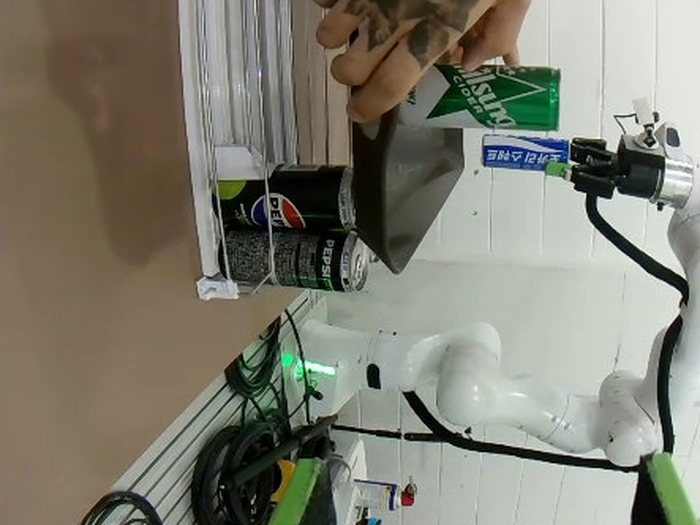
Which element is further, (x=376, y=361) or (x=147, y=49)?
(x=376, y=361)

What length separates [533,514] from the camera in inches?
86.69

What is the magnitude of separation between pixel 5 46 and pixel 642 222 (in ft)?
6.323

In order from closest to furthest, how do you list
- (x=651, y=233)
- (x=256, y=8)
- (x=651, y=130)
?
(x=256, y=8) < (x=651, y=130) < (x=651, y=233)

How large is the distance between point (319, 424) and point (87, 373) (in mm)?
803

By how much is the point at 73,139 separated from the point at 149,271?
135 mm

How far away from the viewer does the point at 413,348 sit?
1050 mm

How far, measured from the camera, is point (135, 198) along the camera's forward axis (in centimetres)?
43.0

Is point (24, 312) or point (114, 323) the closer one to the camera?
point (24, 312)

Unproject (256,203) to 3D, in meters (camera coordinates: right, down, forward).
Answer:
(-0.081, -0.052, 0.492)

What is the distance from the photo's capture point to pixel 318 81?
76.0 cm

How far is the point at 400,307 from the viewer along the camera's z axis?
2100mm

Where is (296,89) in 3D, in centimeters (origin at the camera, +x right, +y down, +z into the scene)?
(-6.9, -21.6, 69.2)

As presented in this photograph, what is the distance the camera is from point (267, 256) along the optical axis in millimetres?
510

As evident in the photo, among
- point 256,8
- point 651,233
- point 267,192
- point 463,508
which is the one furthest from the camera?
point 463,508

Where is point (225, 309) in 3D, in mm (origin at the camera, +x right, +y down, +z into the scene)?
(-129, 47, 578)

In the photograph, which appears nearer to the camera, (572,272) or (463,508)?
(572,272)

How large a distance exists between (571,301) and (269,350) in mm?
1269

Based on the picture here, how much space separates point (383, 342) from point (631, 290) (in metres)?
1.168

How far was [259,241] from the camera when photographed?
1.676ft

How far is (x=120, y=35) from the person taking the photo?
1.265 feet

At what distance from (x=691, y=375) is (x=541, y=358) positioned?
1.175 meters

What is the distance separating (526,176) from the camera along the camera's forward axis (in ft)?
6.111
